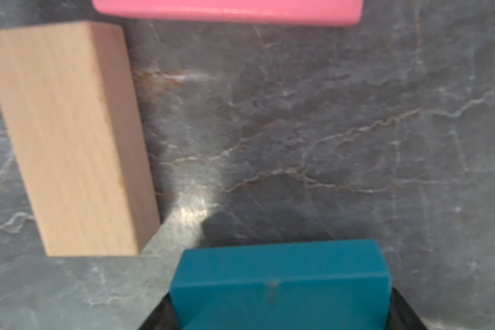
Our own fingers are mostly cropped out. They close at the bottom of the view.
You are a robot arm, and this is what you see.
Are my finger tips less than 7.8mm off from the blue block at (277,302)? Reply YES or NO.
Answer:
NO.
